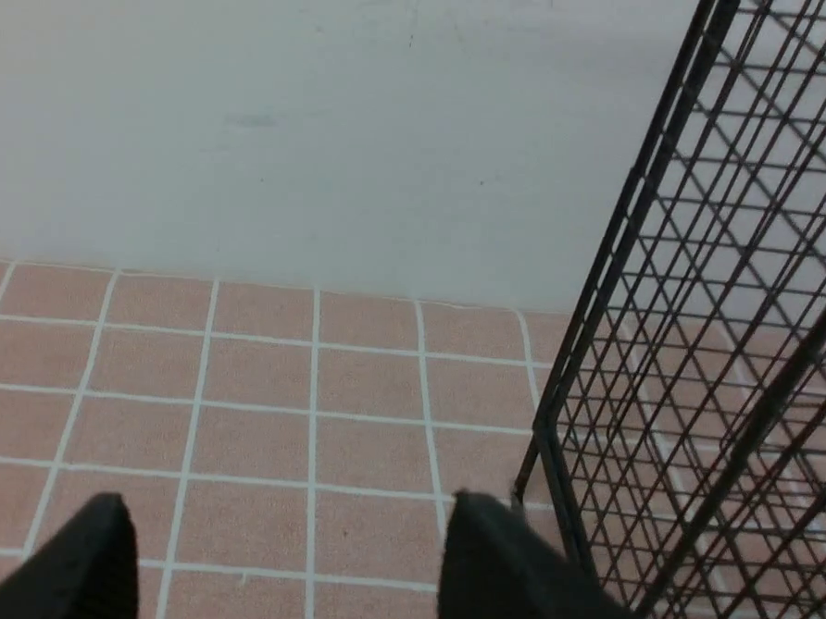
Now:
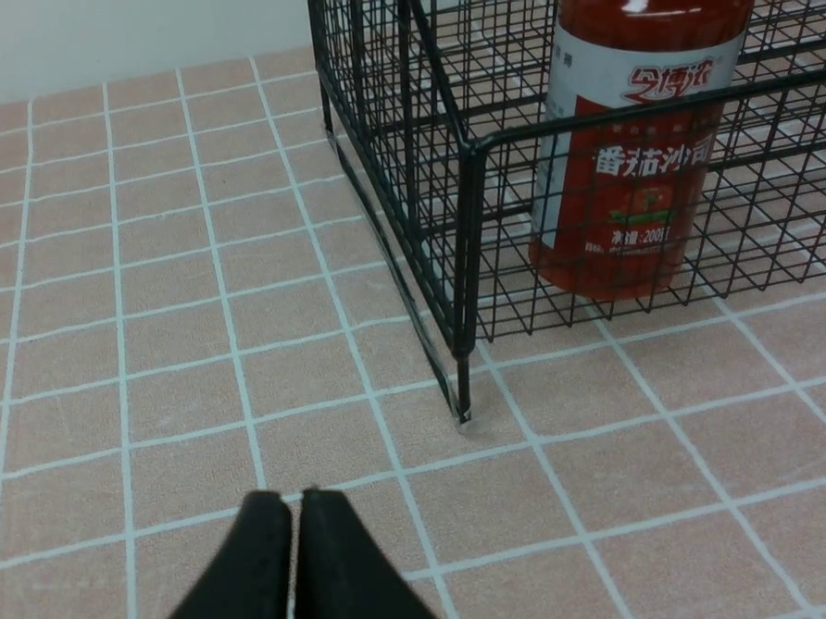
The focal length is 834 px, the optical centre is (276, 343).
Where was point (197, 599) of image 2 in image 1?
on the gripper
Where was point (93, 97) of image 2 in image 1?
[197, 300]
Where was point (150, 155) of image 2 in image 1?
[250, 437]
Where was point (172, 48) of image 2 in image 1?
[319, 265]
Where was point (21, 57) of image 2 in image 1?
[120, 223]
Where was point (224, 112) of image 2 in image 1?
[366, 390]
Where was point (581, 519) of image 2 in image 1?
out of view
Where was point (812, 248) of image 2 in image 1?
out of view
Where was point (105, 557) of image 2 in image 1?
out of view
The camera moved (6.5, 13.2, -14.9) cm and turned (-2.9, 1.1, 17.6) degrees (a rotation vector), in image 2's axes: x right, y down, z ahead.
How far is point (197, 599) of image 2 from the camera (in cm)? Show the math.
Match in image 1: it moves with the camera, so can't triangulate
Depth by eye ≈ 8.5 cm
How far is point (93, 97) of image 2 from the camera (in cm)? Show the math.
Match in image 1: (197, 300)
Lens distortion: small
Without the rotation = (197, 300) rotated by (2.9, -1.1, -17.6) degrees = (165, 287)
Parallax in y = 287 - 97 = 190 px
Pixels from centre = 287 - 343 = -56 px
Depth = (focal length * move down - pixels from centre * move ahead) / parallax = (834 * 13.2 - (-56) * (-14.9)) / 190 = (11008.8 - 834.4) / 190 = 10174.4 / 190 = 53.5 cm
